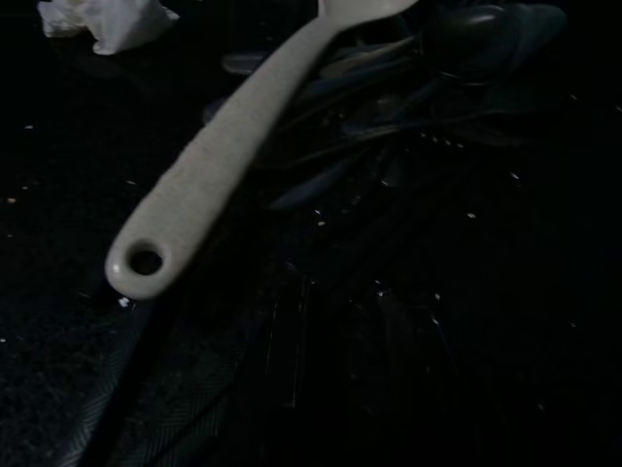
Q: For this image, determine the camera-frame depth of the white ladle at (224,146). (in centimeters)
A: 10.8cm
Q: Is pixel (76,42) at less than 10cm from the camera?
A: No
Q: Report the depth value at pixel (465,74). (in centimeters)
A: 15.5cm
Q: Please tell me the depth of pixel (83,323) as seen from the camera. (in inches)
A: 4.0in
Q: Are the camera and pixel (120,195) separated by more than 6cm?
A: Yes
